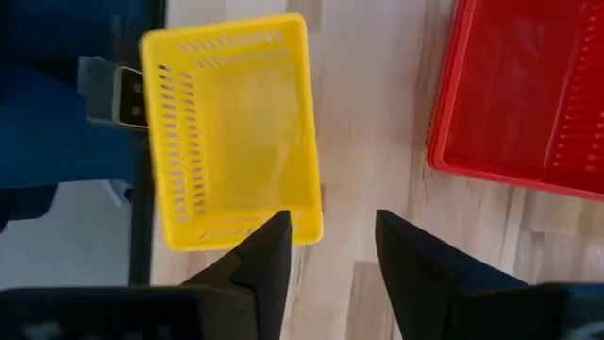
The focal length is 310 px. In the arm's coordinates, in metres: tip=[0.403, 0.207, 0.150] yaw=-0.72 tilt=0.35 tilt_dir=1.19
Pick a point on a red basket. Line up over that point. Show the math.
Red basket: pixel (528, 94)
Going straight down, the gripper lands at: (341, 187)
Error right in the picture ≈ 0.151 m
Error up in the picture ≈ 0.077 m
Picture right, in the arm's axes = (cos(yaw), sin(yaw)) = (cos(-0.72), sin(-0.72)) = (0.752, -0.659)
Picture up, in the arm's axes = (-sin(yaw), cos(yaw)) = (0.659, 0.752)
Move = error right × picture right + error up × picture up = 0.151 × (0.752, -0.659) + 0.077 × (0.659, 0.752) = (0.164, -0.042) m
New position = tip + move = (0.403, 0.207) + (0.164, -0.042) = (0.567, 0.165) m
Length of the move = √(0.164² + (-0.042)²) = 0.169 m
Lined up before moving (within 0.02 m)? 0.169 ≥ 0.02, so no
